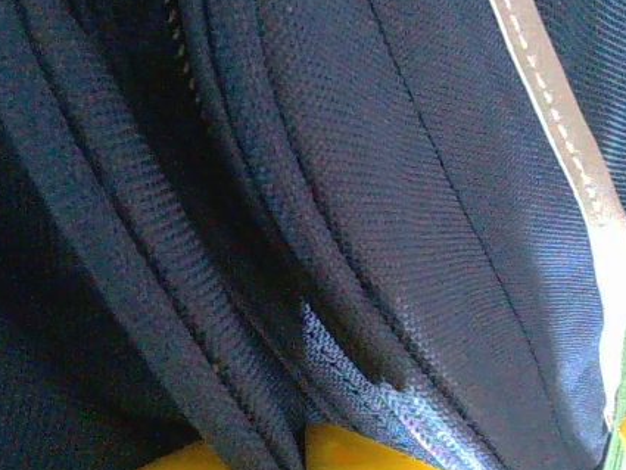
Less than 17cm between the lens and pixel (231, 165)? yes
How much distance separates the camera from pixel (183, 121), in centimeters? 7.5
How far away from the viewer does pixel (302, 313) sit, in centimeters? 8.7
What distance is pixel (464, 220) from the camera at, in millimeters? 114
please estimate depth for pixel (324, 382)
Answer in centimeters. 9.1
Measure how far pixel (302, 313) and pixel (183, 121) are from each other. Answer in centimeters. 3.3
